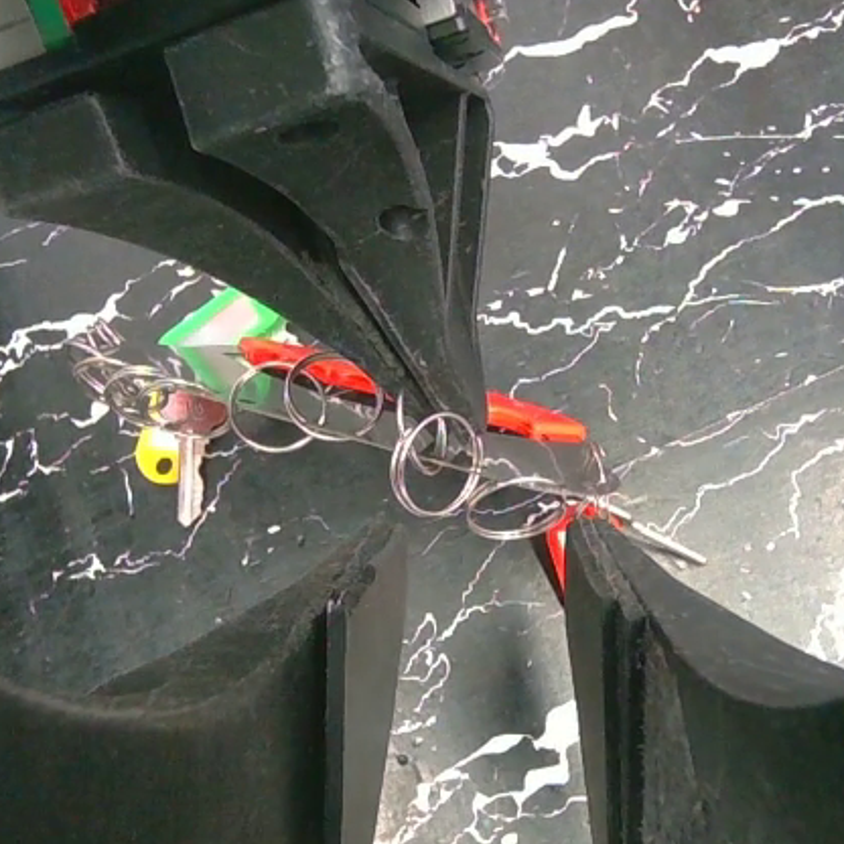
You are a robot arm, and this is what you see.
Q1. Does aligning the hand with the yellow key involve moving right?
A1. No

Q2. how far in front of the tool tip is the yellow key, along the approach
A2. 3.4 inches

